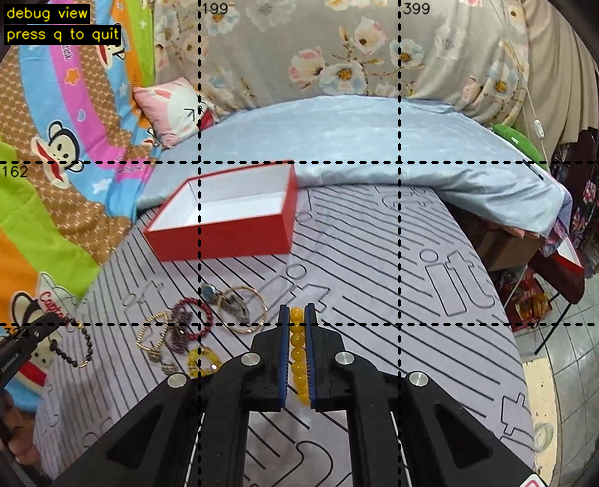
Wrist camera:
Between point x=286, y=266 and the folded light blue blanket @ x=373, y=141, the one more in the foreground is point x=286, y=266.
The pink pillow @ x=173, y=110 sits 82.2cm from the camera.
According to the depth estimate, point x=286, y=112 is 95.1cm from the camera.
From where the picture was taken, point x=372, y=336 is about 22.0cm away.
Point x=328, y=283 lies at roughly 28.2cm from the camera.
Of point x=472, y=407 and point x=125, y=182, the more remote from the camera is point x=125, y=182.
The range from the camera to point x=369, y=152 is 49.9cm.
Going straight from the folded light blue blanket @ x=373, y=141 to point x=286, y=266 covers 43.9cm.
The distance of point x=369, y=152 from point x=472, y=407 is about 50.9cm.
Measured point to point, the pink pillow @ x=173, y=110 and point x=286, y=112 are 50.5cm apart.
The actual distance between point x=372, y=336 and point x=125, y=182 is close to 71.4cm.
